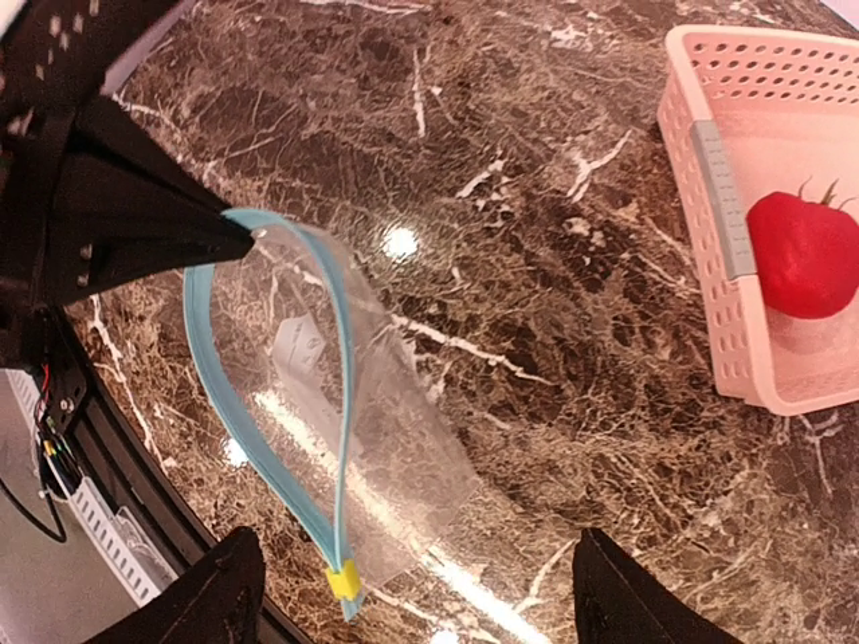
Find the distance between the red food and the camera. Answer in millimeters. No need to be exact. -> 176
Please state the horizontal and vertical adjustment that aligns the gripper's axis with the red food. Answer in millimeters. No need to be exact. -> right: 197, up: 49
